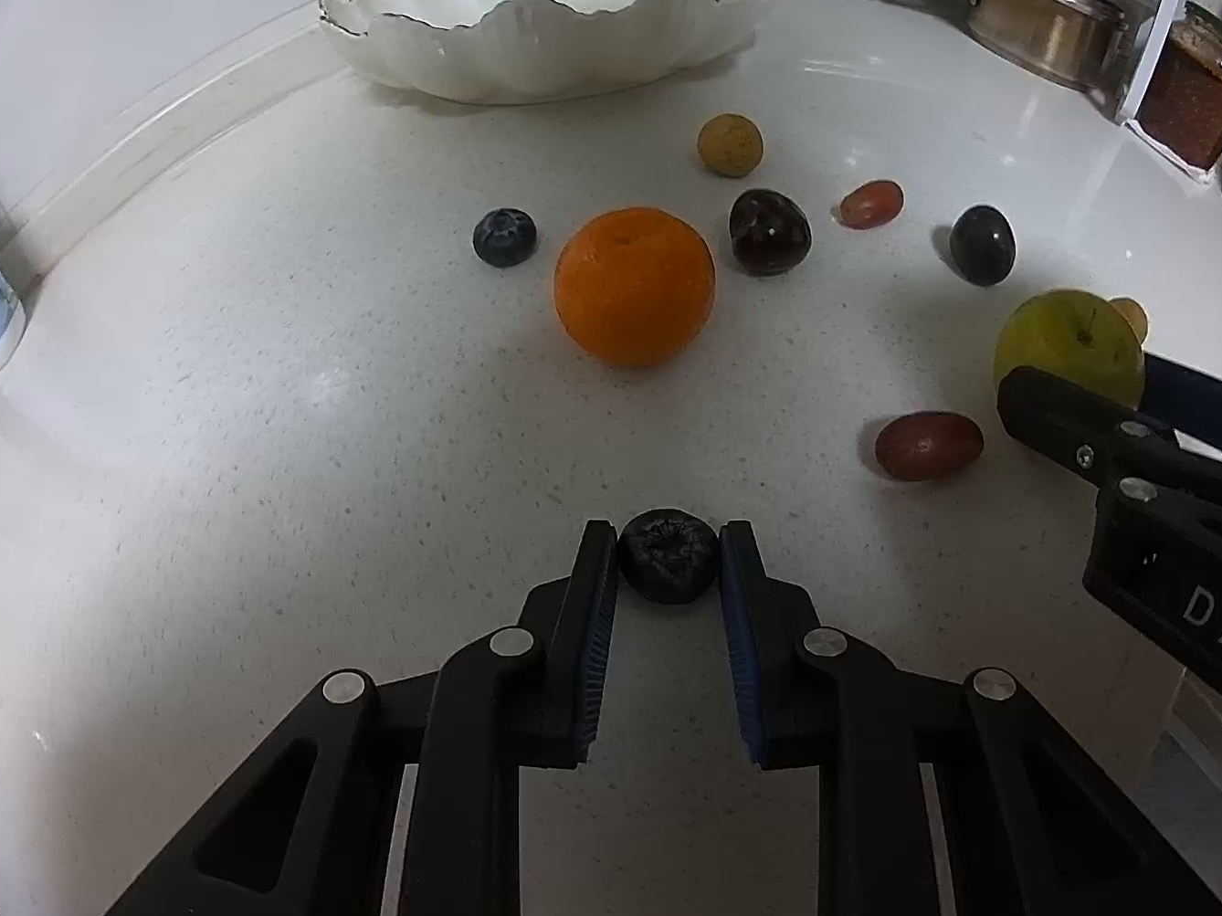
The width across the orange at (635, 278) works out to 4.5 cm.
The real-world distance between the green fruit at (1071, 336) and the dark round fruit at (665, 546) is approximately 11.9 cm.
